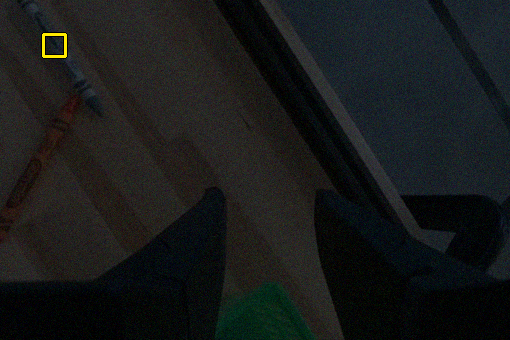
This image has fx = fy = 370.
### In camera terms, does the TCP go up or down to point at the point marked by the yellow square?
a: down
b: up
b

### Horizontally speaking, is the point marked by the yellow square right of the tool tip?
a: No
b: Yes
a

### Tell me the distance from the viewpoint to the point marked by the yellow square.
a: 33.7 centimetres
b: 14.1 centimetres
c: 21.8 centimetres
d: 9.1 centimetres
c

